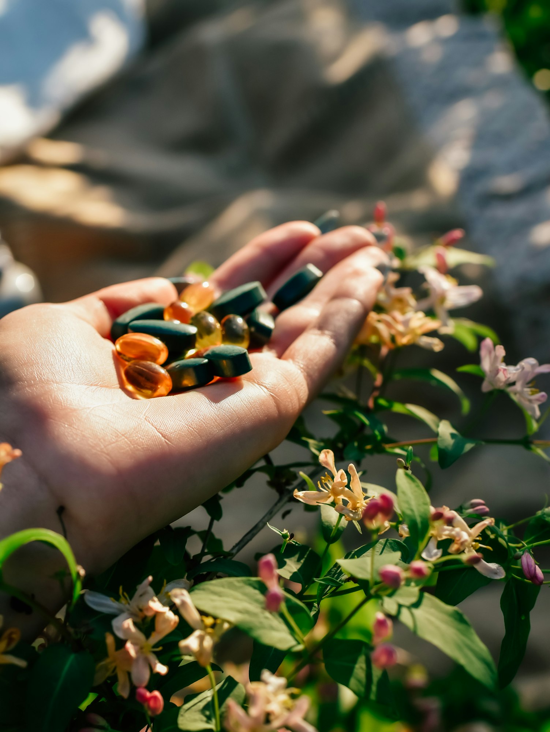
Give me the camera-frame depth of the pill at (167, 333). 255 millimeters
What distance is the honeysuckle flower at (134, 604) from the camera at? 178 millimeters
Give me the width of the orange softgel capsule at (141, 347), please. 8 millimeters
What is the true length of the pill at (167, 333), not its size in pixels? 20 millimeters
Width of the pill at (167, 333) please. 9 millimeters
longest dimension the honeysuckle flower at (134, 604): 21 millimeters
